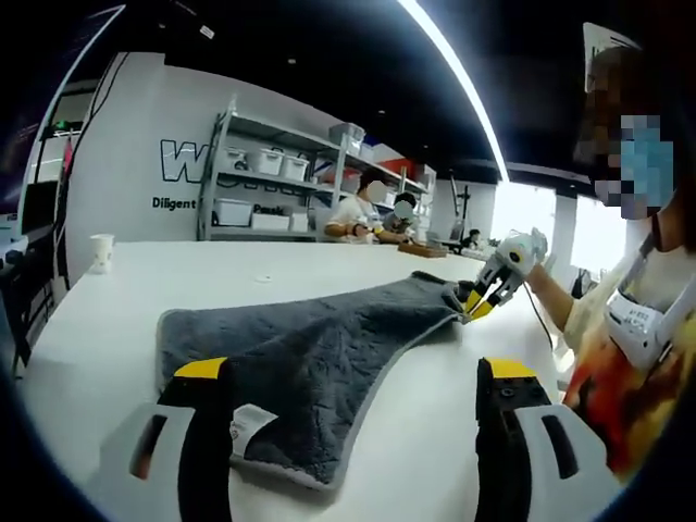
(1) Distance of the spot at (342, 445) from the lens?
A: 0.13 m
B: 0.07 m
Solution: A
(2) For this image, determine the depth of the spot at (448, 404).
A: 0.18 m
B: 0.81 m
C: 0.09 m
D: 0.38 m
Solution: A
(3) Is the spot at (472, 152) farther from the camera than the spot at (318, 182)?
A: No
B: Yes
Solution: B
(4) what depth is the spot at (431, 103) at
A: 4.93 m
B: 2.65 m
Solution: B
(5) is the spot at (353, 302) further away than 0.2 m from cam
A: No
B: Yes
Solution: B
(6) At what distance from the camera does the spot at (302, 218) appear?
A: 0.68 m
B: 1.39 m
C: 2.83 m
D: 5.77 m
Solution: C
